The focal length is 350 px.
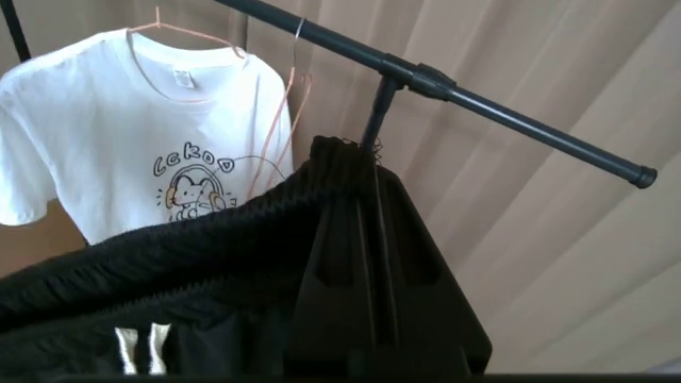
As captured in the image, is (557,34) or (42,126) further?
(557,34)

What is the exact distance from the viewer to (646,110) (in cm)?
64.8

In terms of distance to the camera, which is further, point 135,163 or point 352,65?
point 352,65

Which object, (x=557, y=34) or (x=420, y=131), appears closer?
(x=557, y=34)

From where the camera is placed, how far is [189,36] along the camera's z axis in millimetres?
949

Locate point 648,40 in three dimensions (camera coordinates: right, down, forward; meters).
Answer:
(0.529, -0.259, 0.589)

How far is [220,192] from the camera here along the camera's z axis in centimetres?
76.4

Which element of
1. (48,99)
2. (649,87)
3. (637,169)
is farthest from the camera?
(649,87)

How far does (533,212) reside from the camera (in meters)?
0.864

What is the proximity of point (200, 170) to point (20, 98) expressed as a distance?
11.90 inches

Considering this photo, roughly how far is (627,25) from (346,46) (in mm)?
532

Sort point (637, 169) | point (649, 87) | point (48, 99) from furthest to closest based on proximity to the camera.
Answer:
point (649, 87), point (48, 99), point (637, 169)

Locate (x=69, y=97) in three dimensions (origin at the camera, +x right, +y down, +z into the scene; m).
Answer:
(-0.410, -0.144, 0.523)

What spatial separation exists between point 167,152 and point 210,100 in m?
0.138

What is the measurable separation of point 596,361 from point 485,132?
0.888 meters

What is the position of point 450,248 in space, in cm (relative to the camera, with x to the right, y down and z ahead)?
(33.7, 17.0, 105.0)

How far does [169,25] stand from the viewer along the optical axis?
941 millimetres

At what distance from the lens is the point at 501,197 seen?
878mm

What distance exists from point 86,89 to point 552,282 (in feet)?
3.804

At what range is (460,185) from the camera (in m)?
0.906

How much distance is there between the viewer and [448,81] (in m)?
0.398

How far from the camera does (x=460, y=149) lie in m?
0.850

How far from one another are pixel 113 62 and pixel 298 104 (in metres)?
0.473
